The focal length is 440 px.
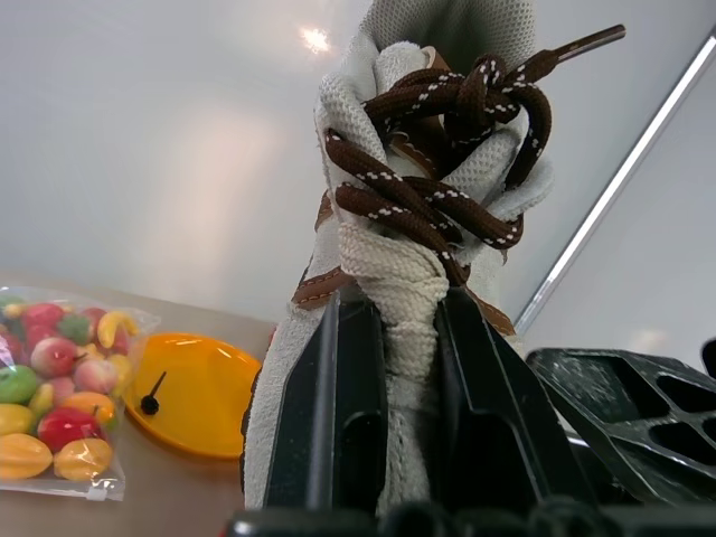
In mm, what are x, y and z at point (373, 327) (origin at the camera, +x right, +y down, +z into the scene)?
(2, 8, 69)

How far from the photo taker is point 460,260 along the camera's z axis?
3.44 inches

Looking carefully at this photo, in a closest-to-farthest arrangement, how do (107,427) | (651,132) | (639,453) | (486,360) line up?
1. (486,360)
2. (639,453)
3. (107,427)
4. (651,132)

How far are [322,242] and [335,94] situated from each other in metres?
0.031

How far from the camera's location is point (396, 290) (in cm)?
7.6

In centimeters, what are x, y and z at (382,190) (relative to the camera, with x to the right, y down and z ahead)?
(0.4, -1.5, 7.8)

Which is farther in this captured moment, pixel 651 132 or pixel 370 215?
pixel 651 132

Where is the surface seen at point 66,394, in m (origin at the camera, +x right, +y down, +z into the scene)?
(-0.225, 0.093, 0.334)

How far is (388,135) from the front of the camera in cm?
9.3

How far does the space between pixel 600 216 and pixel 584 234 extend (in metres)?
0.047

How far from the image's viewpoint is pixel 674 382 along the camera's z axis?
10.2 centimetres

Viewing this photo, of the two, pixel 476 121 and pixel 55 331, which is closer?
pixel 476 121

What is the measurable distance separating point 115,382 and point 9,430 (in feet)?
0.261

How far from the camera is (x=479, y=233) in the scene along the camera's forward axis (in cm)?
8.5

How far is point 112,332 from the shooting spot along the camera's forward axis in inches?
15.88

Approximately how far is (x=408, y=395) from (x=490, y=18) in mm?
90

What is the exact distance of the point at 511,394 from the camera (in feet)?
0.203

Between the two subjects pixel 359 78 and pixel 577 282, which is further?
pixel 577 282

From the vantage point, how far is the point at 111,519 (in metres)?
0.309

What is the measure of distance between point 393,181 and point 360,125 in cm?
1.3

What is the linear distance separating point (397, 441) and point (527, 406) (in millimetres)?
20

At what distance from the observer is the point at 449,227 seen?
84mm

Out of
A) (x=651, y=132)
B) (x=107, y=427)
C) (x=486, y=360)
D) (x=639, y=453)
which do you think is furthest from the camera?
(x=651, y=132)
